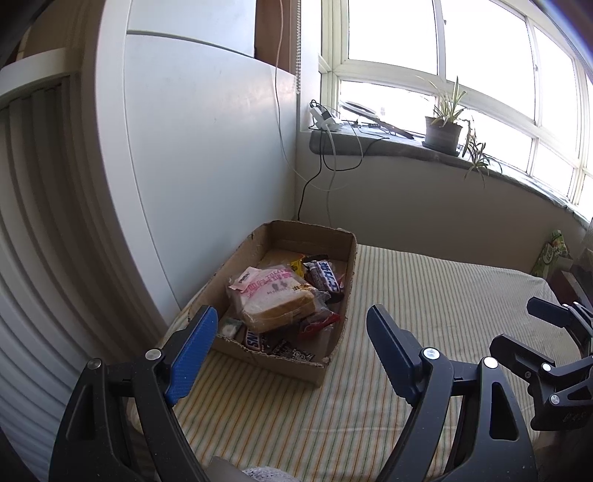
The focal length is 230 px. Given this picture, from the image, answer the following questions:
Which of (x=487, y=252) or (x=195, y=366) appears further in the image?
(x=487, y=252)

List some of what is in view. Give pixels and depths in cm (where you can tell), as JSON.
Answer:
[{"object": "green package", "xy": [552, 255]}, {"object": "bagged sliced bread", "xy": [274, 300], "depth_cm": 24.4}, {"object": "low cardboard box", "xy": [337, 326]}, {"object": "dark blue candy bar", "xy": [326, 277], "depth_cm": 30.9}, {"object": "white cabinet", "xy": [204, 148], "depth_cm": 30.2}, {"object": "potted plant", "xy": [442, 127], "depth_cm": 54.9}]

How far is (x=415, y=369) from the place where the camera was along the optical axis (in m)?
0.063

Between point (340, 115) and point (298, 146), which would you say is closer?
point (298, 146)

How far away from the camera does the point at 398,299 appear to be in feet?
1.109

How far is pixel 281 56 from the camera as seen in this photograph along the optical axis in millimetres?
544

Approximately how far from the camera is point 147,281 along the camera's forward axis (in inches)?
9.19

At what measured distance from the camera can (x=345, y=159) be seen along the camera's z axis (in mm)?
681

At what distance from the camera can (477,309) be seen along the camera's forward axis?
11.78 inches

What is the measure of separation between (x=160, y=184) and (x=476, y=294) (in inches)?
21.77

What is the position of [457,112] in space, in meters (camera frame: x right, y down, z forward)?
(0.566, -0.454, 0.521)

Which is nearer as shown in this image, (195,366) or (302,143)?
(195,366)

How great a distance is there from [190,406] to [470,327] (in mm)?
416

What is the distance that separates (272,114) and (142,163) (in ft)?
1.300

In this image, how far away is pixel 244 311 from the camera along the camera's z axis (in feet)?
0.781

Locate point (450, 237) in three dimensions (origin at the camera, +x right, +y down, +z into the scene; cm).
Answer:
(57.9, -3.3, 68.5)

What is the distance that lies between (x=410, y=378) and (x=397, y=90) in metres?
1.557

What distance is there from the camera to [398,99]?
3.587 ft
